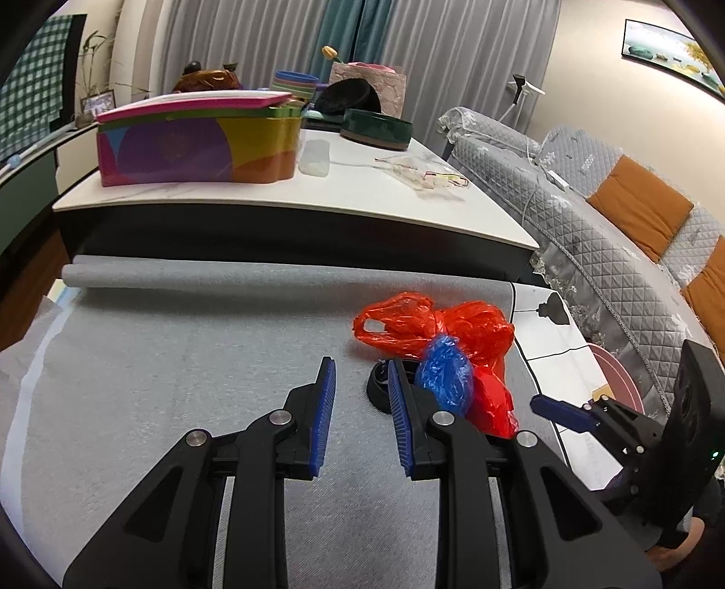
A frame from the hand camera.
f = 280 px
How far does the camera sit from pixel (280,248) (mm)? 247
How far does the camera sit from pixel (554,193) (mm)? 803
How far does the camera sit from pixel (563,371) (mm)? 272
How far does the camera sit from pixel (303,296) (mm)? 245
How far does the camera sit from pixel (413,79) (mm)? 1547
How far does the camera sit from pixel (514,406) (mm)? 232
